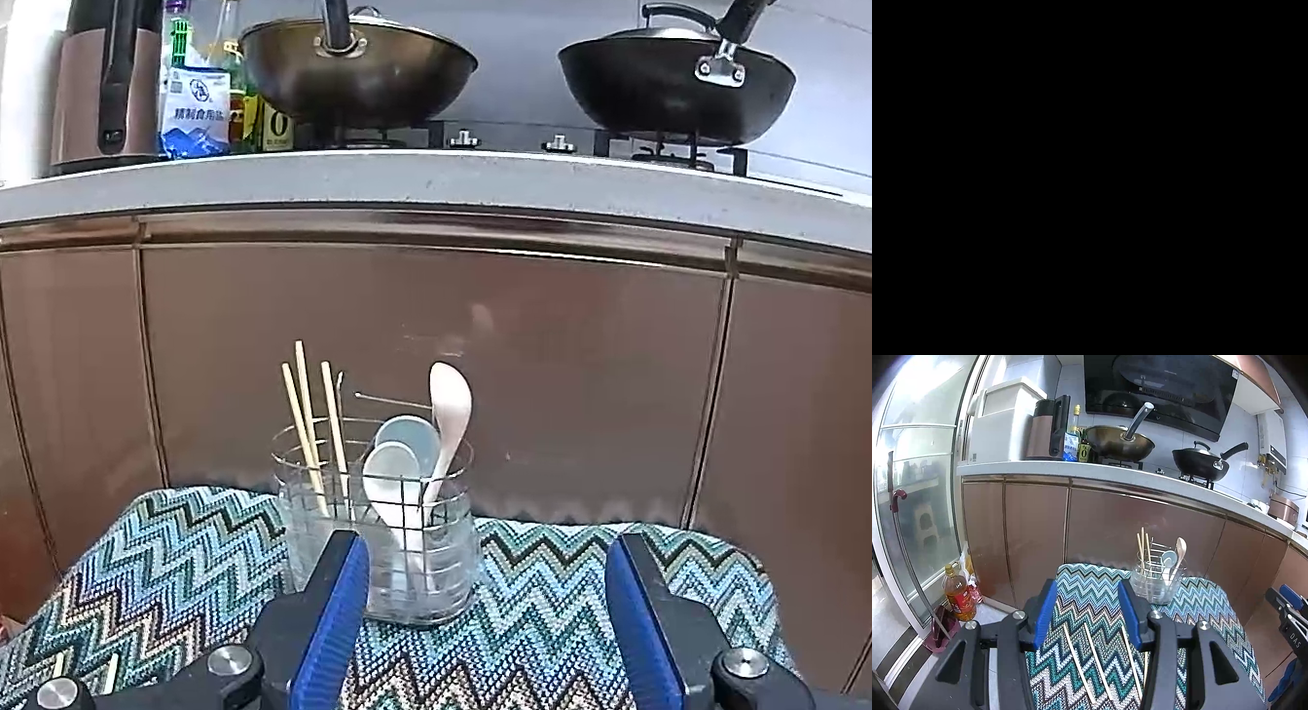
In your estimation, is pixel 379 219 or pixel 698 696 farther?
pixel 379 219

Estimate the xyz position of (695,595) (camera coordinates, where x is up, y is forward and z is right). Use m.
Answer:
(-0.193, 0.422, 0.207)

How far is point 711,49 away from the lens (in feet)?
1.805

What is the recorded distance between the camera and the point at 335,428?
1.482 ft

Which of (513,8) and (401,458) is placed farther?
(513,8)

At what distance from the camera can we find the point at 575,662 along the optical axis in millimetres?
376

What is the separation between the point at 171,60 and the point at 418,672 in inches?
31.88

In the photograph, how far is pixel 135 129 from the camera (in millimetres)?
625

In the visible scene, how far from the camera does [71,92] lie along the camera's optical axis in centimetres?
58.2

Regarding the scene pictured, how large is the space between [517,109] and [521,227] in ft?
2.010

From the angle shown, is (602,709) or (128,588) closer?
(602,709)

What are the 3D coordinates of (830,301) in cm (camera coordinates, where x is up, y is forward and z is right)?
(5.3, 45.4, 35.2)

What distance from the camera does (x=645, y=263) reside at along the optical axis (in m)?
0.478

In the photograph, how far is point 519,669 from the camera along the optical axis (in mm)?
372

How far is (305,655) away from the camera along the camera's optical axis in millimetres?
79

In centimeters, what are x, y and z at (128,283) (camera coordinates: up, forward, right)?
(7.8, 57.7, -32.9)

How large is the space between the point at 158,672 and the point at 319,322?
1.089 ft

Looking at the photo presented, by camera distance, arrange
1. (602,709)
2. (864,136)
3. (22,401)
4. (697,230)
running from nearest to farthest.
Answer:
(602,709), (697,230), (22,401), (864,136)

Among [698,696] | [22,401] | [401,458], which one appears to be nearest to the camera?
[698,696]

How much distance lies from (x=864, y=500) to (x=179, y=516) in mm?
708

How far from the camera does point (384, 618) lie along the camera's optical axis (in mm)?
421

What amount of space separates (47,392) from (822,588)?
955 mm

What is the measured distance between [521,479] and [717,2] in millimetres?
927
